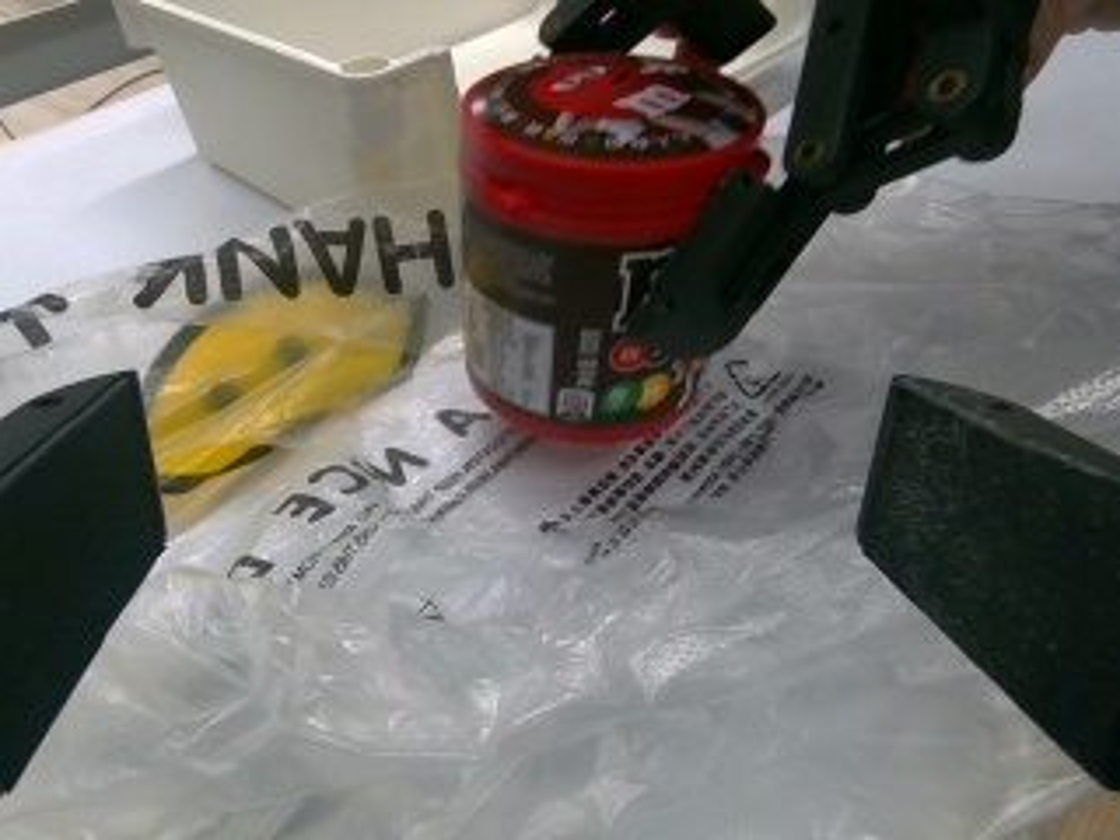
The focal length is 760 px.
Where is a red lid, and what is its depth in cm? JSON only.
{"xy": [603, 134], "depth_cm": 14.9}
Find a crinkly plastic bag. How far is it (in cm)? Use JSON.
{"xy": [477, 631], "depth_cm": 14.3}
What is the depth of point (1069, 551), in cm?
6.6
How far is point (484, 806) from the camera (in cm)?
15.0
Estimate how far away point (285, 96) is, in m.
0.273
